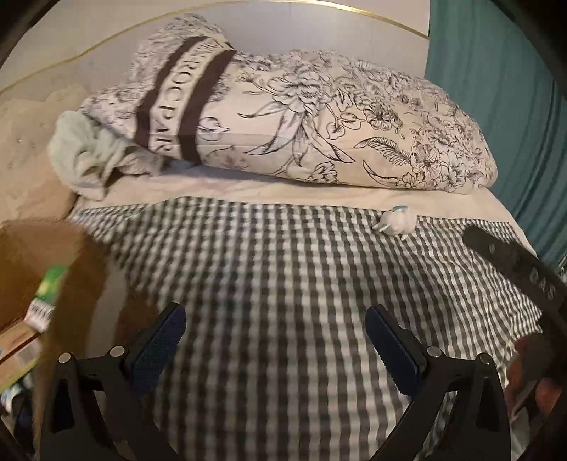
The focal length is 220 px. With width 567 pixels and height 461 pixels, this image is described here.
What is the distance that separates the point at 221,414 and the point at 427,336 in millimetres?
244

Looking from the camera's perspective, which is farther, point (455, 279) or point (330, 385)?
point (455, 279)

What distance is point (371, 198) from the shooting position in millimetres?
386

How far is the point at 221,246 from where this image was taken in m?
0.287

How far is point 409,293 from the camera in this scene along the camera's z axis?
24.3 cm

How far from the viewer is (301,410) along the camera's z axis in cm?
15.4

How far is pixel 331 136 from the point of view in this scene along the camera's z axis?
330 millimetres

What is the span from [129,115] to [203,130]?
16.1 centimetres

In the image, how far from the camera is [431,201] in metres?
0.395

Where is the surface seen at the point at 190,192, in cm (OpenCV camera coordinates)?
(-16.3, -9.8, 39.0)

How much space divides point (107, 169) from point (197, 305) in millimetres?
410

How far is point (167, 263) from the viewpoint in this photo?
0.264m

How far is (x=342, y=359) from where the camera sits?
0.625 feet

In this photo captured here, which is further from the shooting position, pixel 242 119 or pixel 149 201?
pixel 149 201

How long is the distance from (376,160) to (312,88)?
7.11 inches

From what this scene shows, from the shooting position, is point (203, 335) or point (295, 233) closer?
point (203, 335)

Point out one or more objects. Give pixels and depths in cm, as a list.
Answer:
- checked cloth (284, 284): 25.3 cm

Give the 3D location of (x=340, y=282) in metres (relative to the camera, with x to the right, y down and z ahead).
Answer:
(0.079, 0.049, 0.257)
